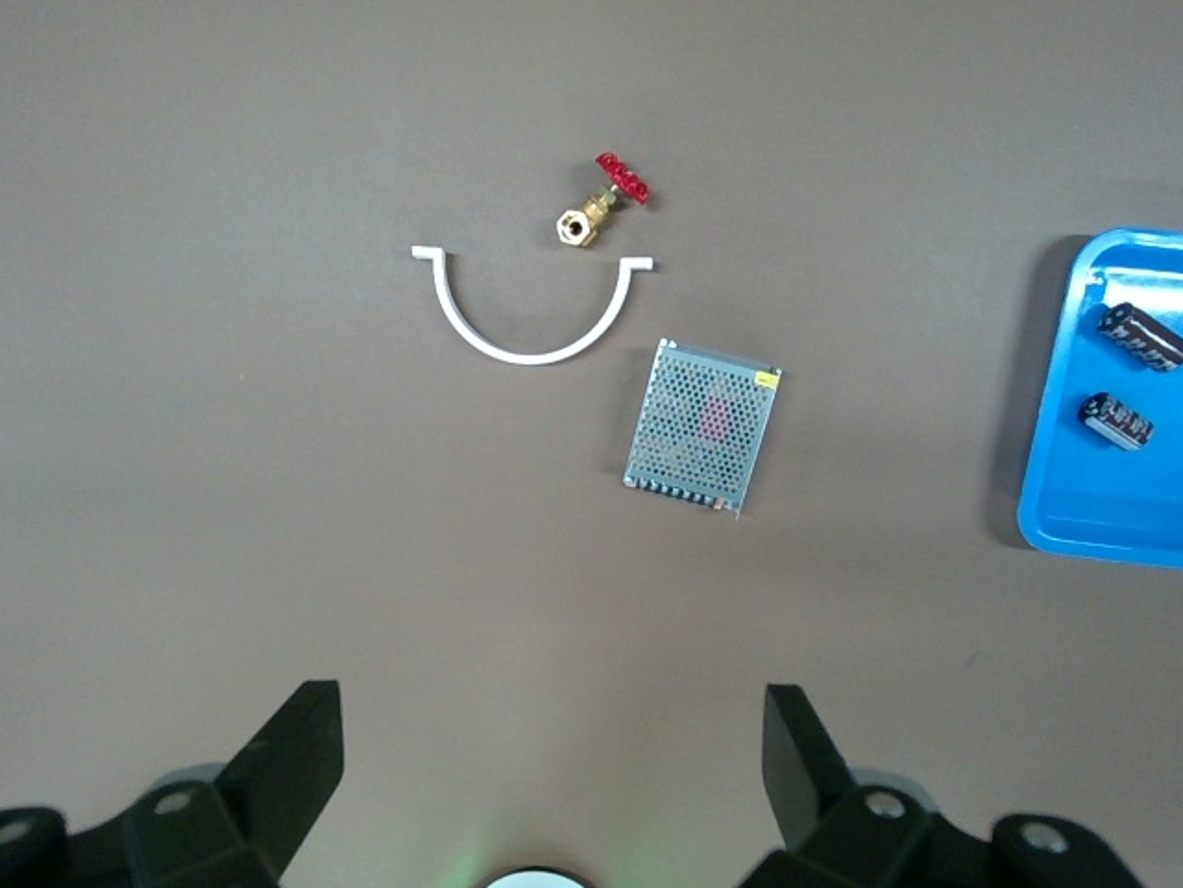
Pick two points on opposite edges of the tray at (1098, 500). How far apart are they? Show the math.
True size ≈ 26.1 cm
Edge pixels: (1100, 235), (1100, 557)
Size in pixels = 557 − 235 = 322 px
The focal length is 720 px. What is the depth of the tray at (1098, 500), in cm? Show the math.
Depth = focal length × true size ÷ size in pixels = 720 × 26.1 ÷ 322 = 58.4 cm
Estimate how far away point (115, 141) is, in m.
0.606
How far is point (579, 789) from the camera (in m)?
0.690
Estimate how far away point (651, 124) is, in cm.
58.1
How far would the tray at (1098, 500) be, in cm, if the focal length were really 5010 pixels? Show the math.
Depth = focal length × true size ÷ size in pixels = 5010 × 26.1 ÷ 322 = 406.1 cm
